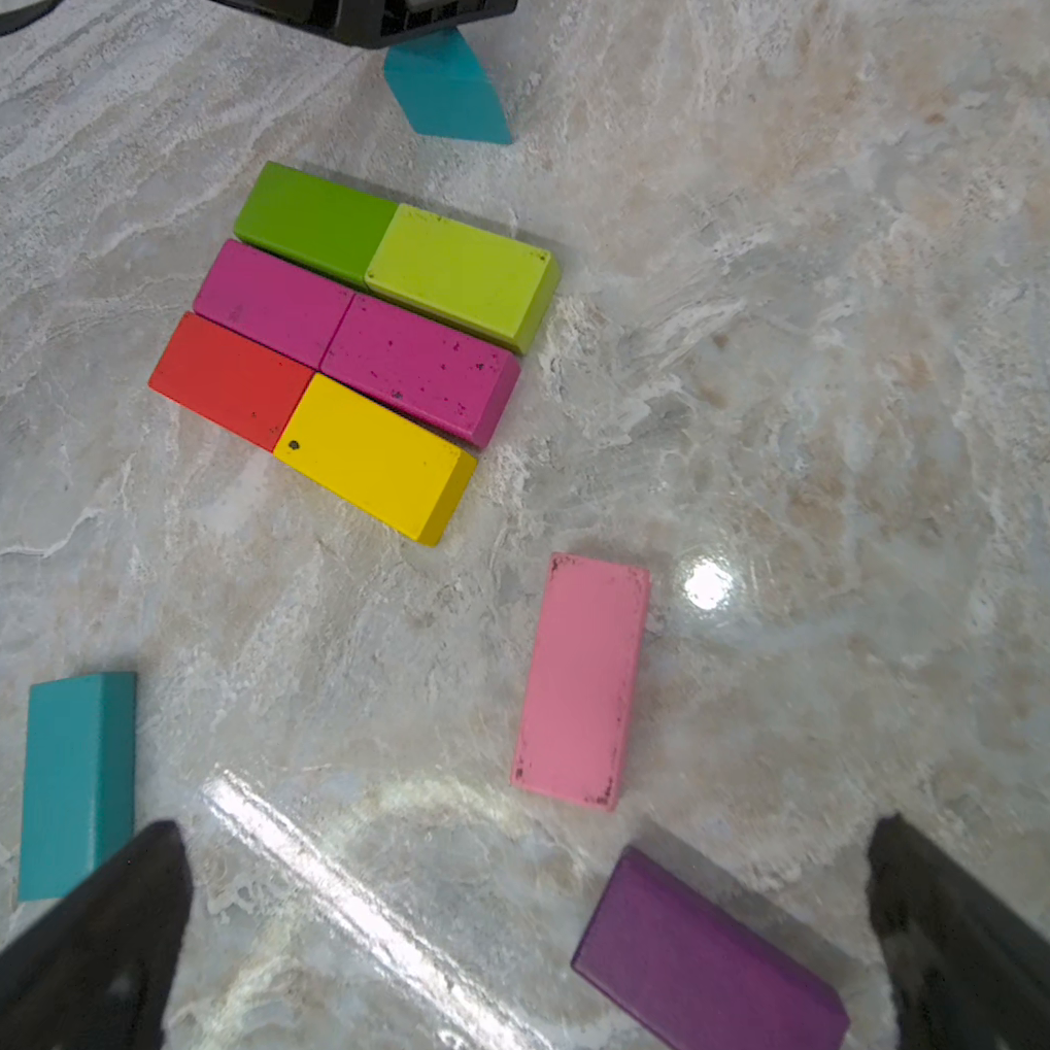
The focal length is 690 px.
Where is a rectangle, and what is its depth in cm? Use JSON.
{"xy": [363, 346], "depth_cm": 23.1}
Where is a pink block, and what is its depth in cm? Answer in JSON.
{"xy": [582, 678], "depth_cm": 18.9}
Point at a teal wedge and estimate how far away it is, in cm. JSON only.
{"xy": [450, 94], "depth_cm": 24.2}
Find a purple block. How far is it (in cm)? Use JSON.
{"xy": [706, 980], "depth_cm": 16.7}
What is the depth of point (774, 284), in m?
0.219
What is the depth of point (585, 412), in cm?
22.4
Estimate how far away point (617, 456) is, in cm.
21.8
